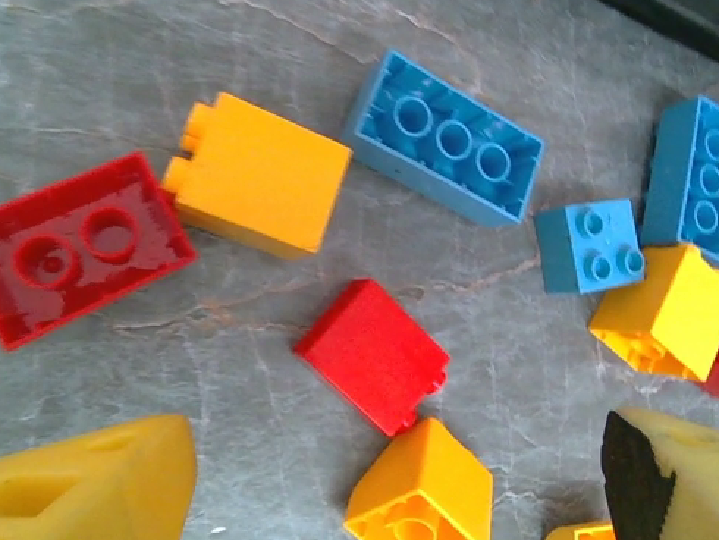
If this photo were flipped horizontally, which side would the large orange-yellow block at (663, 323) be on, left or right?
Answer:
left
If I tell the robot to shift its gripper leftward in the camera frame, will that help it reach the red lego at (57, 253)?
Answer:
yes
If you reflected this image in a mirror held along its bottom edge, would the reflection show the yellow brick at (258, 184) to the right or left of the large orange-yellow block at (663, 323)?
Answer:
left
If the image is revealed gradually from the bottom up, which of the yellow brick at (258, 184) or the large orange-yellow block at (663, 323) appears first?
Answer:
the large orange-yellow block
Suppose the yellow brick at (258, 184) gets towed away from the red lego at (57, 253). Which side of the yellow brick at (258, 184) is at the back, right or left?
Answer:
left
